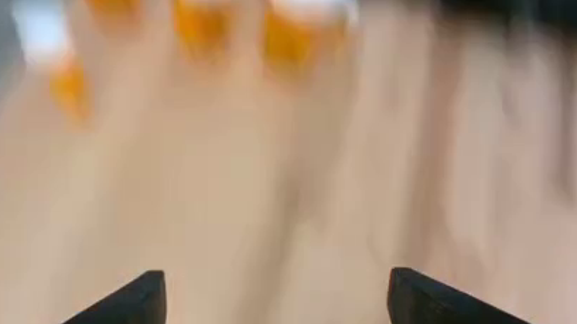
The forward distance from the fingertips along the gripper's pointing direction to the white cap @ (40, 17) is 6.7 in.
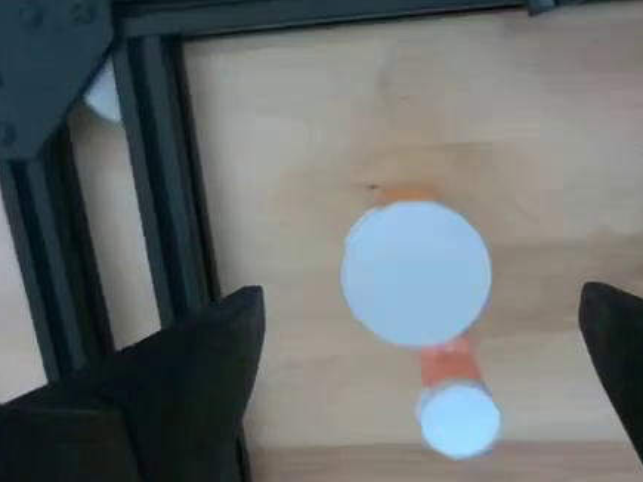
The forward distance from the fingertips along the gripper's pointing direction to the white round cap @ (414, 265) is 1.2 in.
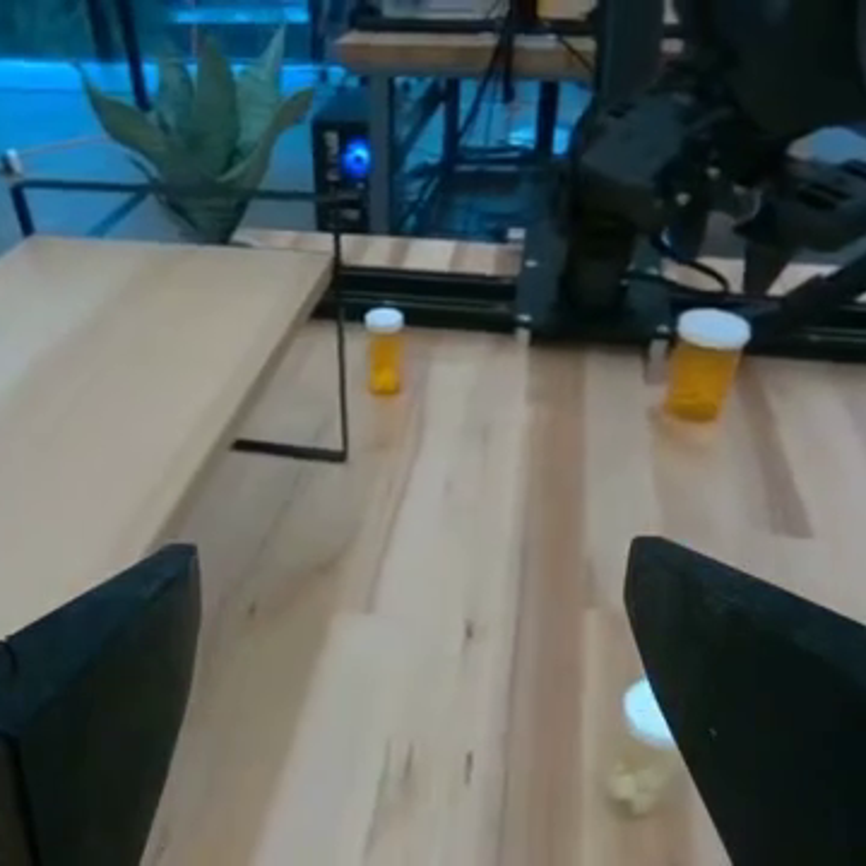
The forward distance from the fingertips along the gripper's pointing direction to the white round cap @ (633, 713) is 5.9 in.
